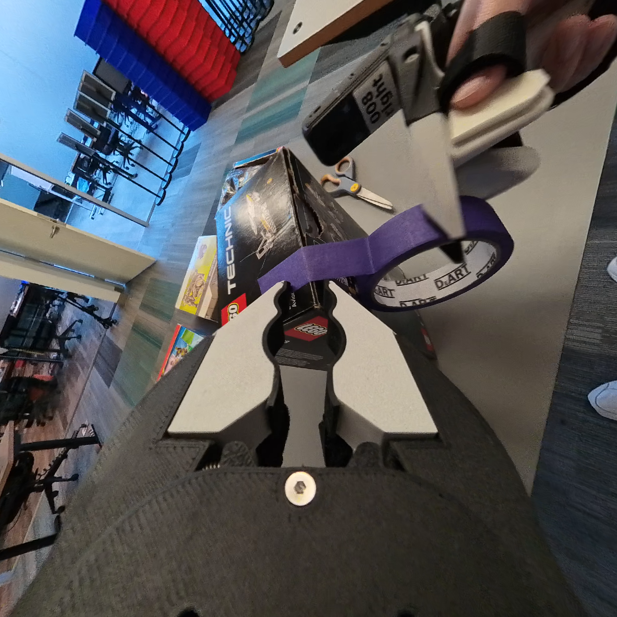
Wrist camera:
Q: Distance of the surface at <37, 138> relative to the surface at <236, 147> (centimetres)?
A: Approximately 226.9 cm
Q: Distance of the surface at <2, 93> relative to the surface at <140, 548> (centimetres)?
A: Approximately 459.4 cm
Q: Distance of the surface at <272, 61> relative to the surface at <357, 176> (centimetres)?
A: Approximately 313.9 cm
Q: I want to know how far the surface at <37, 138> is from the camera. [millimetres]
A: Approximately 2848 mm
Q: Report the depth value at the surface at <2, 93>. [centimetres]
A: Approximately 262.6 cm
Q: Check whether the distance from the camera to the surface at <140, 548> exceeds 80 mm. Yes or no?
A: No
